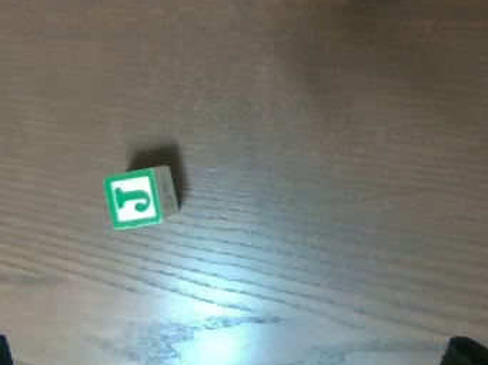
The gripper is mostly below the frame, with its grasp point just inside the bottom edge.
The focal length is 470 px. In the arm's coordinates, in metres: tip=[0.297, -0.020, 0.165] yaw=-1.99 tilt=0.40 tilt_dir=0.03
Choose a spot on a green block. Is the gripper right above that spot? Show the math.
Green block: pixel (141, 201)
Where the gripper would land: (273, 227)
Gap right in the image ≈ -0.068 m
Gap up in the image ≈ 0.016 m
Image right, in the arm's axes = (cos(yaw), sin(yaw)) = (cos(-1.99), sin(-1.99)) = (-0.407, -0.913)
Image up, in the arm's axes = (-sin(yaw), cos(yaw)) = (0.913, -0.407)
Move = gap right × image right + gap up × image up = -0.068 × (-0.407, -0.913) + 0.016 × (0.913, -0.407) = (0.042, 0.056) m
Target = tip + move = (0.297, -0.020) + (0.042, 0.056) = (0.339, 0.036) m
Length of the move = √(0.042² + 0.056²) = 0.070 m
Lined up (within 0.02 m)? 0.070 ≥ 0.02, so no
